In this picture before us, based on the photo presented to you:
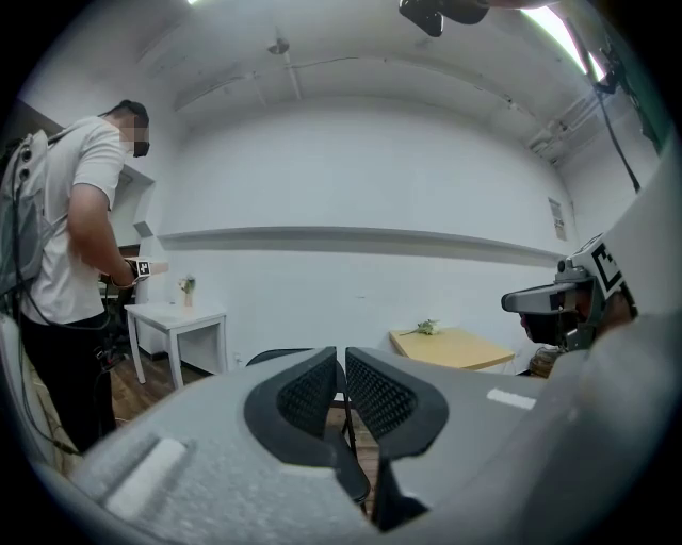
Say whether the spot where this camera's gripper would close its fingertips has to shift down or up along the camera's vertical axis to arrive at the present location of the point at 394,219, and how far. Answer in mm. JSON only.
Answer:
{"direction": "up", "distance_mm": 436}

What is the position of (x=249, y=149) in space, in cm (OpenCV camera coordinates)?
(-91.6, -122.3, 127.1)

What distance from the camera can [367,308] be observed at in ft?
4.048

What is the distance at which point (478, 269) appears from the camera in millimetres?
1217

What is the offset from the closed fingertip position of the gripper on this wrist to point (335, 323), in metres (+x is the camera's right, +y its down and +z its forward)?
(-0.051, 0.364, 1.122)

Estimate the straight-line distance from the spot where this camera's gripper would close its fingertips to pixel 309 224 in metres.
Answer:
1.154

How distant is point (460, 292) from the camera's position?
120.9 cm

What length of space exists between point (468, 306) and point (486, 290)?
0.265 metres

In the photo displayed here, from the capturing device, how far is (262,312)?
4.132ft

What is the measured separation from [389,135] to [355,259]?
1233mm

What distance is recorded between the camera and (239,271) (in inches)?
51.21

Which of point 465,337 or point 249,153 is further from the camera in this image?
point 249,153

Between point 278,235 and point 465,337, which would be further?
point 278,235

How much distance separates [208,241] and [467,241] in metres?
2.464

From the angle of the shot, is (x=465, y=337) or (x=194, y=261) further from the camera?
(x=194, y=261)

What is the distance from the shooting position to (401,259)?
49.58 inches

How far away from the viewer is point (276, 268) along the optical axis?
4.231ft

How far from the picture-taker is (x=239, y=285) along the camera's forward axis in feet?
4.227

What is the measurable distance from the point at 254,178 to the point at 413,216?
1.410 metres

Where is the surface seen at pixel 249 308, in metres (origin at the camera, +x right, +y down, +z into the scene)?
(-0.784, 0.329, 1.266)

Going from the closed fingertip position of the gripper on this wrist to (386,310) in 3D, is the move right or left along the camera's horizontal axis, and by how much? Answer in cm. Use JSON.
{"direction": "right", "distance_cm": 35.3}

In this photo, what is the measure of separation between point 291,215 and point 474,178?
1.737 metres

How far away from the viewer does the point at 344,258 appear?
127.7 cm

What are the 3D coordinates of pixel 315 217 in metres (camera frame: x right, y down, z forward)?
(-0.185, -0.397, 1.169)

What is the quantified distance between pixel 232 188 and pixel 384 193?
53.01 inches
